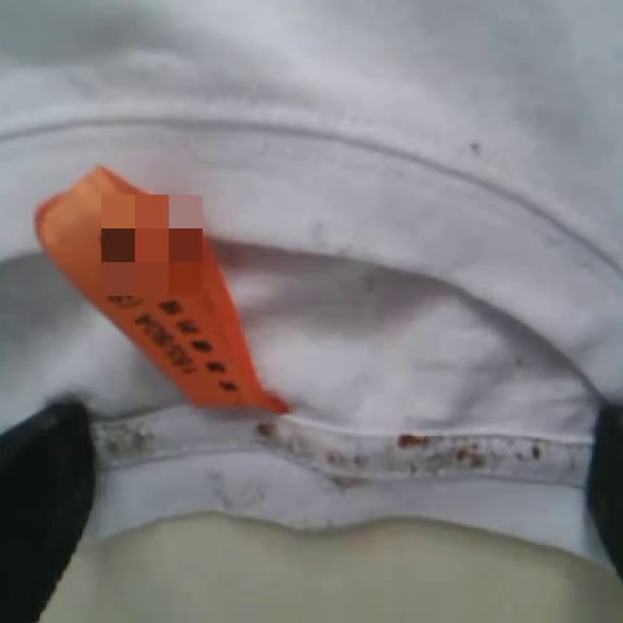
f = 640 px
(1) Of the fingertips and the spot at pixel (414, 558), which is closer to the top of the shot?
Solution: The fingertips
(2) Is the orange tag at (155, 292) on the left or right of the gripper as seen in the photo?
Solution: Left
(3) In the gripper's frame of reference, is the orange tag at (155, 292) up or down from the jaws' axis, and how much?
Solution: 36 mm up
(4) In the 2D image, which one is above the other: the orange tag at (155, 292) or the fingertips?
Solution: The orange tag at (155, 292)
